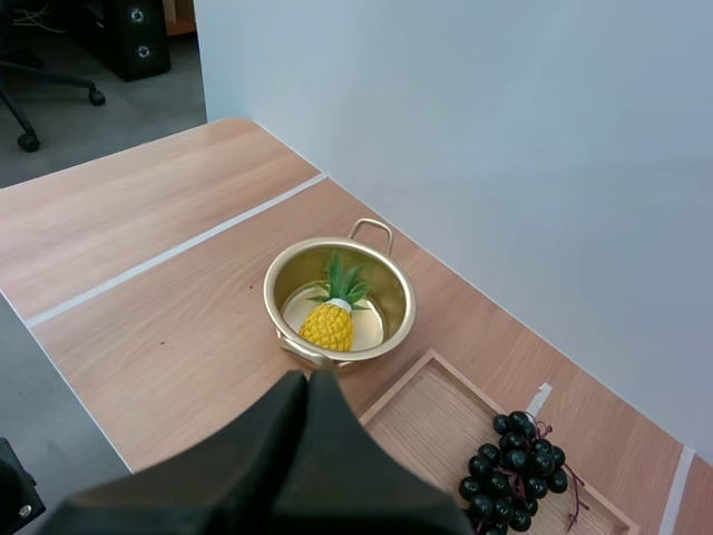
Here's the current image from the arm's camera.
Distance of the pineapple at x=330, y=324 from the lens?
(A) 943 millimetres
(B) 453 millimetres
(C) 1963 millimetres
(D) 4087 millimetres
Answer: (B)
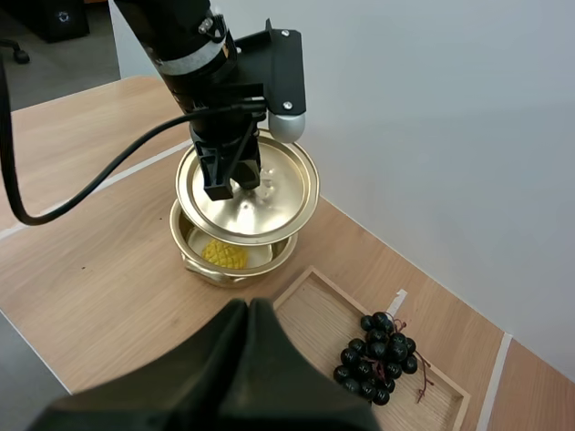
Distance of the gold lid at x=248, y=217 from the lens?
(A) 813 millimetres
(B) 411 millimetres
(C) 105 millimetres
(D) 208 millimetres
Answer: (B)
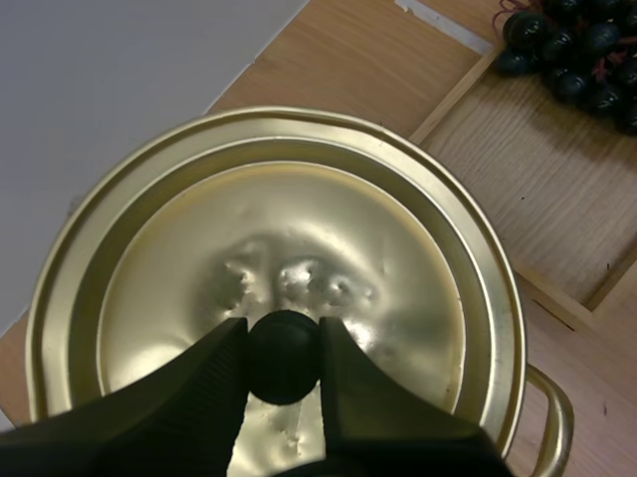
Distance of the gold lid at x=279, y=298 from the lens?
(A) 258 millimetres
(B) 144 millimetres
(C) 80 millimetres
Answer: (B)
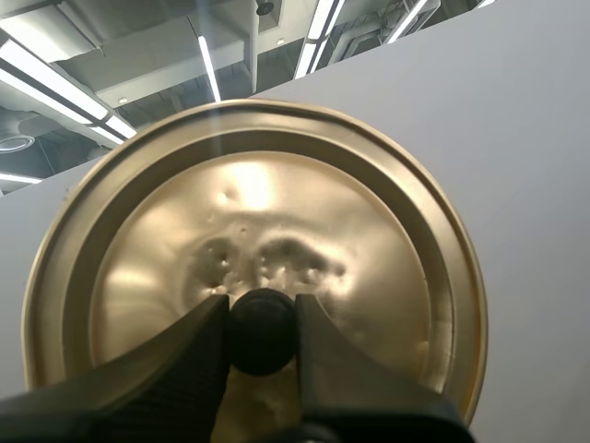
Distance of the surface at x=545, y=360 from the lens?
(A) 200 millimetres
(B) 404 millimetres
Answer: (A)
